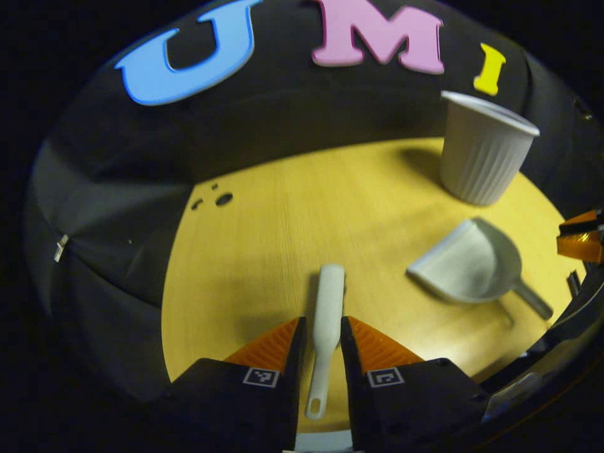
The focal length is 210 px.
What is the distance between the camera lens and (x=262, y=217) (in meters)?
0.344

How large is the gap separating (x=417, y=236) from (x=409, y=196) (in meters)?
0.093

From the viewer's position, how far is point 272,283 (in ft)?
0.856

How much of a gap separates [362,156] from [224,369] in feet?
1.470

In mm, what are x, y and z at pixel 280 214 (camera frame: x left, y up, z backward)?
(36, 24, -339)

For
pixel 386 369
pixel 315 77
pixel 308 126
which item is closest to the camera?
pixel 386 369

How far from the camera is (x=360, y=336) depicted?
0.337ft

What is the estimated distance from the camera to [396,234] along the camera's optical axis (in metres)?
0.266

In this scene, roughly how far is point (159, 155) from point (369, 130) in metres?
0.471

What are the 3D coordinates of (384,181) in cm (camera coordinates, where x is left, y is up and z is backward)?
(-15.0, 9.6, -34.1)

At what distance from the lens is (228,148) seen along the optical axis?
0.377m

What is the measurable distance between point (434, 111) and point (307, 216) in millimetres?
410

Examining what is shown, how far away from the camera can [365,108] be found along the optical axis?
1.075ft

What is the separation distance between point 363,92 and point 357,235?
308 millimetres

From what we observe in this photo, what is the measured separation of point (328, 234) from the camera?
11.48 inches

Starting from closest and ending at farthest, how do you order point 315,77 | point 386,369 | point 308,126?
point 386,369 → point 315,77 → point 308,126

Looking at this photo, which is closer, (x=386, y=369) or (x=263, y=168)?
(x=386, y=369)

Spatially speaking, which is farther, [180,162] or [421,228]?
[180,162]

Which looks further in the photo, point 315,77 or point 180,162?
point 180,162

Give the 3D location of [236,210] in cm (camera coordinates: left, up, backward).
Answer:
(12.7, 3.5, -37.3)

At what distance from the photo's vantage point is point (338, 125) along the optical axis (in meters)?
0.367

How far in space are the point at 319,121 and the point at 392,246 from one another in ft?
0.995

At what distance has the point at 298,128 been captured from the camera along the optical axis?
0.364m
